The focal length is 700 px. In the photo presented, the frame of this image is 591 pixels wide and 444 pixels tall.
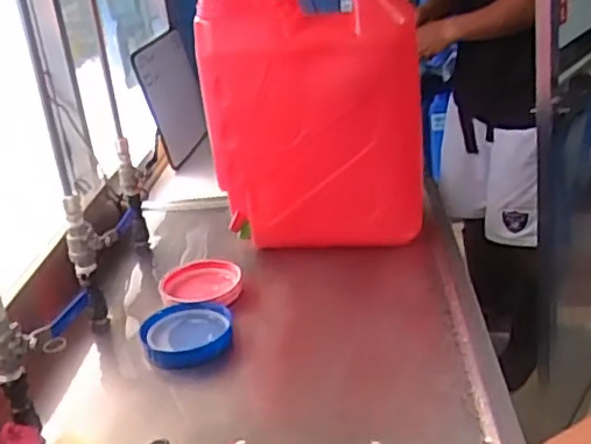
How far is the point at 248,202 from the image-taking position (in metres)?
1.091

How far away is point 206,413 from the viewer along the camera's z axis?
0.803 meters

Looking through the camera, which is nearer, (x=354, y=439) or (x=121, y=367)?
(x=354, y=439)

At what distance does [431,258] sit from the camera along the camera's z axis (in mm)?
1136

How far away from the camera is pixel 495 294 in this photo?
1.949 m

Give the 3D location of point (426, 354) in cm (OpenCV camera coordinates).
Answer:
(15.9, 16.2, 86.9)

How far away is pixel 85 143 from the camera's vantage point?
123.1cm

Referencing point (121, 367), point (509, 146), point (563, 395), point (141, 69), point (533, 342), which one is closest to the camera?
point (121, 367)

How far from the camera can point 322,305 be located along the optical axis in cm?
100.6

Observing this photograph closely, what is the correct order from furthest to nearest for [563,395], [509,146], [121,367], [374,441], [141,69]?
1. [563,395]
2. [509,146]
3. [141,69]
4. [121,367]
5. [374,441]

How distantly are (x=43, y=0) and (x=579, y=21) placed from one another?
1.050 m

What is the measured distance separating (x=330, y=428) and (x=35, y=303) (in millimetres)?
497

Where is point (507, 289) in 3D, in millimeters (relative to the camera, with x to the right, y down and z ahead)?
(547, 174, 1839)

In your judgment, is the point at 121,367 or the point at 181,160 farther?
the point at 181,160

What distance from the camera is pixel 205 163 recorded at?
5.464ft

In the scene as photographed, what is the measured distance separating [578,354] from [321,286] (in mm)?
1454

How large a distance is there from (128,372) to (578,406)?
1.608 m

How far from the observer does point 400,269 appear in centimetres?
108.4

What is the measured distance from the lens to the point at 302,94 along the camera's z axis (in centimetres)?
98.6

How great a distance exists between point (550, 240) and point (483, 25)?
527mm

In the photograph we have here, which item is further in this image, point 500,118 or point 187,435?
point 500,118

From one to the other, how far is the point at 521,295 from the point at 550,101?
57.0cm

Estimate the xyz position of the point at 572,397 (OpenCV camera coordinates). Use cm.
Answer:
(83.6, 53.0, 216.2)
